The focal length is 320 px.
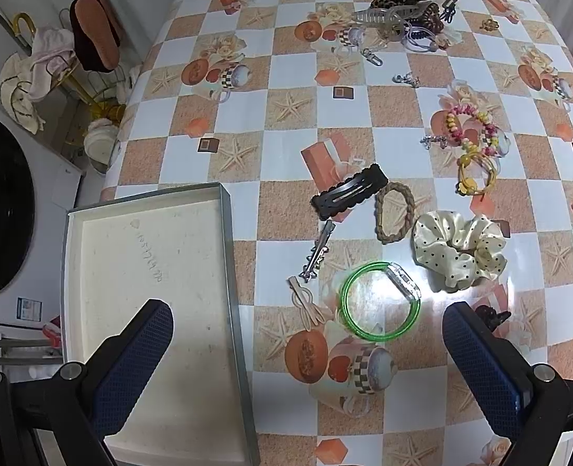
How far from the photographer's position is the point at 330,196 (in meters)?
0.335

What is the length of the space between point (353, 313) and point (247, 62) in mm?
360

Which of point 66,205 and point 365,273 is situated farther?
point 66,205

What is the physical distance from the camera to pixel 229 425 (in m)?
0.285

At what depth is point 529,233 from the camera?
29.5 cm

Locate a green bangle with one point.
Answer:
(379,303)

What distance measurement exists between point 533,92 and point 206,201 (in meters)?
0.485

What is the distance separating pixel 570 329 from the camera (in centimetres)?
25.5

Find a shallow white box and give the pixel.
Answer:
(146,271)

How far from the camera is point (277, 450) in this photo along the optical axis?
0.275 metres

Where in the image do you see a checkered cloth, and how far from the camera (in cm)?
(250,114), 38.2 cm

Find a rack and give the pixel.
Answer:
(22,20)

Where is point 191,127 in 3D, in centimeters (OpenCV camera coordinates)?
(-12.4, -13.3, 38.6)

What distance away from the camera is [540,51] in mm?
355

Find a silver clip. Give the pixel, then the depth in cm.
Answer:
(317, 258), 32.2 cm

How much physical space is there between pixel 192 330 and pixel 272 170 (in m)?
0.195

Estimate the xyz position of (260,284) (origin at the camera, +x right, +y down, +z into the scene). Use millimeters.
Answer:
(-26, 52, 325)

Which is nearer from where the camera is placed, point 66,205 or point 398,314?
point 398,314

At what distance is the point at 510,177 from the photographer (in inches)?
12.42

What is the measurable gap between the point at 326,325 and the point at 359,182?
0.498ft

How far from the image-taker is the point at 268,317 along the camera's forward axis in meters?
0.314

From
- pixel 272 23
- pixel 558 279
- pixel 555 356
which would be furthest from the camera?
pixel 272 23
